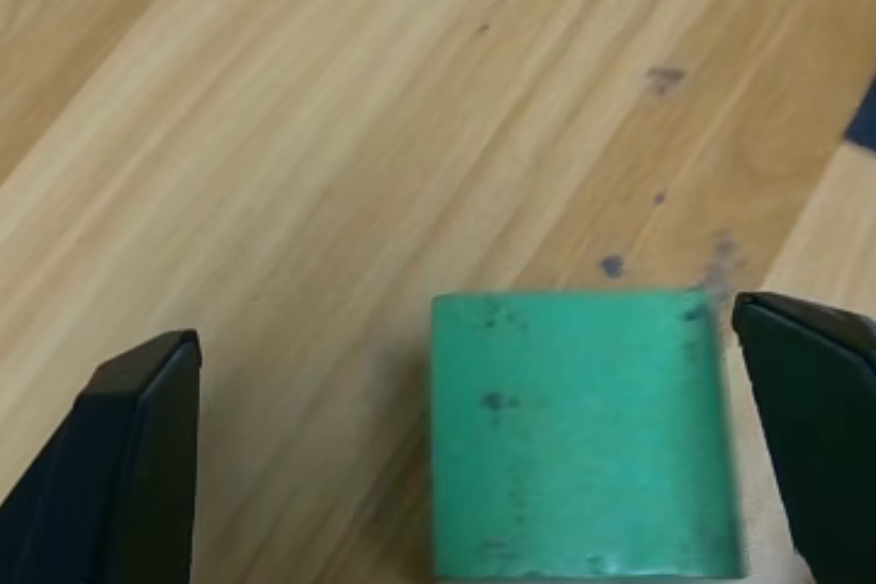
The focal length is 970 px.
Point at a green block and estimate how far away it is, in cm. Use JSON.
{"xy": [582, 441], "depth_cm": 12.9}
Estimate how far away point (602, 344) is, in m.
0.13
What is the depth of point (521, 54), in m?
0.20
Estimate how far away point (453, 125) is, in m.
0.19
